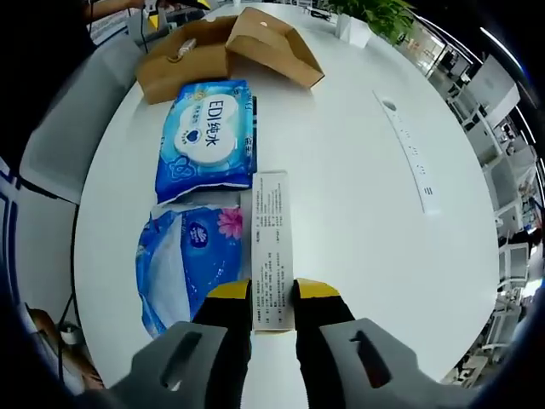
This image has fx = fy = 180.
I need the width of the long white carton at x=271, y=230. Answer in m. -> 0.029 m.
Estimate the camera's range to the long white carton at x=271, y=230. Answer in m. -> 0.131 m.
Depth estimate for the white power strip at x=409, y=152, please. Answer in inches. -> 10.1 in.
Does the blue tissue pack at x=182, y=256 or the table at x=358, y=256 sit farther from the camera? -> The table.
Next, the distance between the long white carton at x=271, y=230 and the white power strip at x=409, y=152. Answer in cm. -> 30.6 cm.
